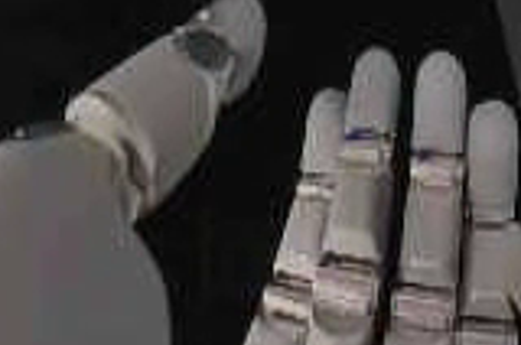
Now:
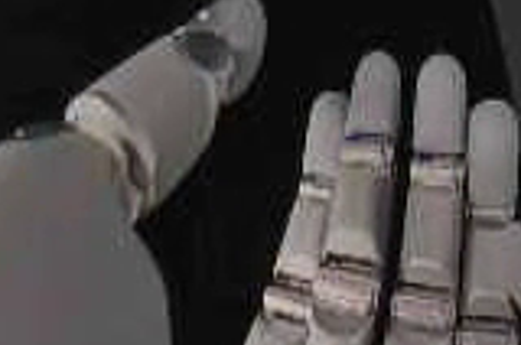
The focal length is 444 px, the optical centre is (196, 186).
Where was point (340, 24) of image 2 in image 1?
[343, 22]
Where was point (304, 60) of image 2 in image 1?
[304, 59]
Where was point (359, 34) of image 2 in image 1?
[362, 32]
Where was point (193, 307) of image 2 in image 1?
[196, 306]
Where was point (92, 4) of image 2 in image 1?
[95, 4]
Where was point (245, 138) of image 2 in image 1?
[248, 137]
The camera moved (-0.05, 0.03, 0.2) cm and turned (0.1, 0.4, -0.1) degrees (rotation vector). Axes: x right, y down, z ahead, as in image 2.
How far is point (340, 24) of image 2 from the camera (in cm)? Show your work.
In image 1: (343, 22)
Lens distortion: too large to triangulate
Depth by eye ≈ 68.8 cm
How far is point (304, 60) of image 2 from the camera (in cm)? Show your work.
In image 1: (304, 59)
Lens distortion: too large to triangulate
Depth by eye ≈ 69.9 cm
